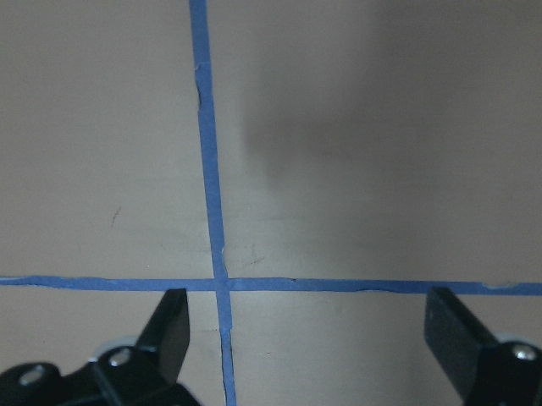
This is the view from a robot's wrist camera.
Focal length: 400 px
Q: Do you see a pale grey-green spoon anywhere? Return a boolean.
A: False
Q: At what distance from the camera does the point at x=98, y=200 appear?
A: 10.6 inches.
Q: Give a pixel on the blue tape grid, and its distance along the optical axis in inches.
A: x=212, y=169, 10.0 inches
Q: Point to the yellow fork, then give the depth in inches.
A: I can't see the yellow fork here.
